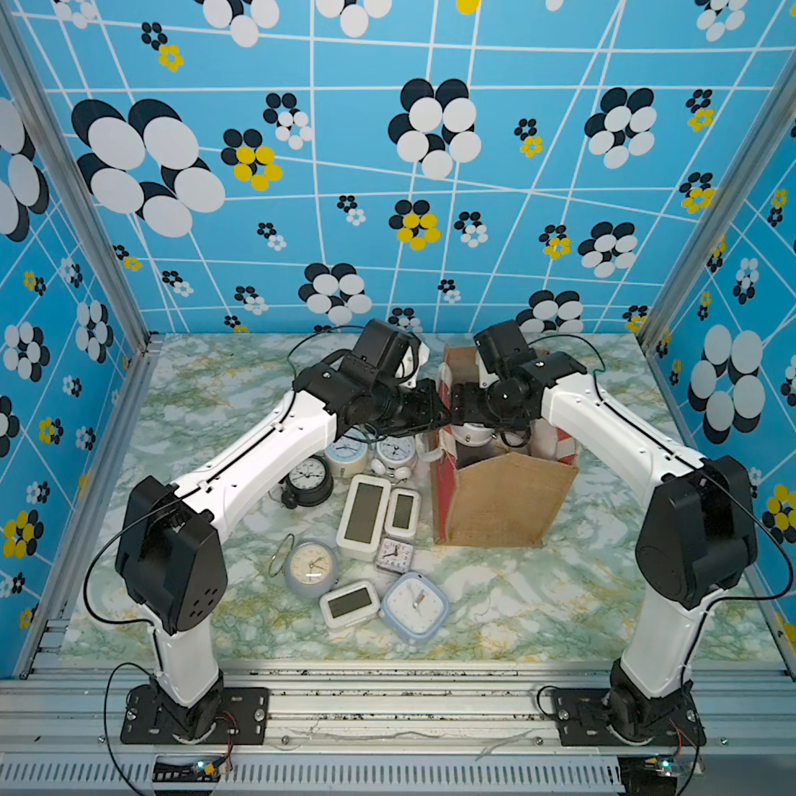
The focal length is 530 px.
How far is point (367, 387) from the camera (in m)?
0.637
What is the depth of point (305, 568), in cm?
84.8
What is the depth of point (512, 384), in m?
0.671
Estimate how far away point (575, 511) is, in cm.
95.2
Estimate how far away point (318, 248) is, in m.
1.099
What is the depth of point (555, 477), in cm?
76.9
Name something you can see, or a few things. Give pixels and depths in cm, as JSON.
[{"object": "small clear square clock", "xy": [393, 555], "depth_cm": 88.2}, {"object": "grey round clock wire handle", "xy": [309, 567], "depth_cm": 84.7}, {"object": "large white digital clock", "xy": [361, 531], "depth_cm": 89.1}]
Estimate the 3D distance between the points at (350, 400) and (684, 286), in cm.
88.3
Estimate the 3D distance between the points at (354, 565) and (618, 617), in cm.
42.6
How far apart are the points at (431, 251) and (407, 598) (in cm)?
67.4
